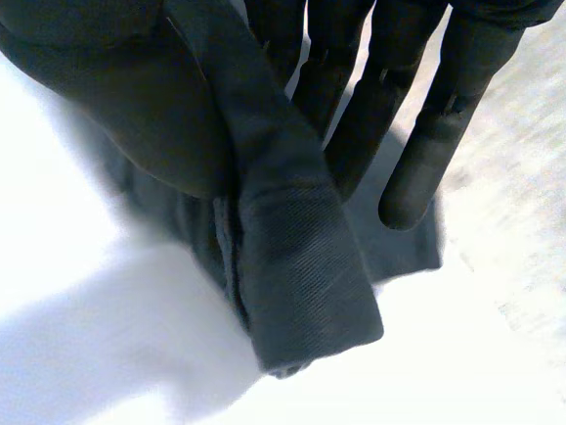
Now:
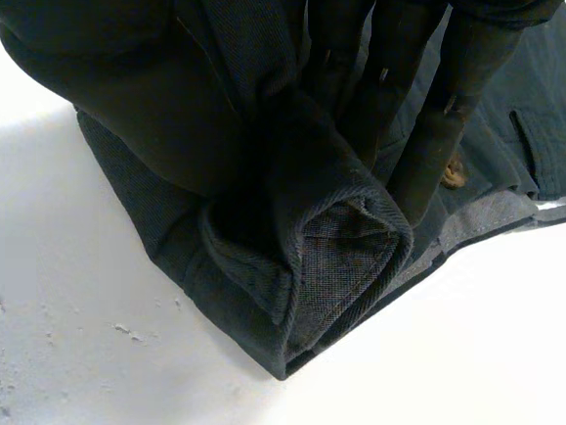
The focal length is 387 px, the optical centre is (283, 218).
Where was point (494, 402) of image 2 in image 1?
out of view
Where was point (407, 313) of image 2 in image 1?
out of view
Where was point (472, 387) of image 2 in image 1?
out of view
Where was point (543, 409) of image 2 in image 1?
out of view
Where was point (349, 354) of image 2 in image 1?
out of view
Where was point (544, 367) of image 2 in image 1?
out of view
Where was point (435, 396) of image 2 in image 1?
out of view
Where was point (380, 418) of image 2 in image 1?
out of view
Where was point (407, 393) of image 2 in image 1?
out of view
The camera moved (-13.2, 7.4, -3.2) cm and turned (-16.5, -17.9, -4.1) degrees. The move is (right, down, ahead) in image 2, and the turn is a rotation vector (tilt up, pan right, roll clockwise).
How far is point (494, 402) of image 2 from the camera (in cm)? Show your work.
Match in image 1: out of view, so can't triangulate
Depth ≈ 16.5 cm
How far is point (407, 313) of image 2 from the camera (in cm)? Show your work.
Match in image 1: out of view, so can't triangulate
Depth ≈ 15.7 cm
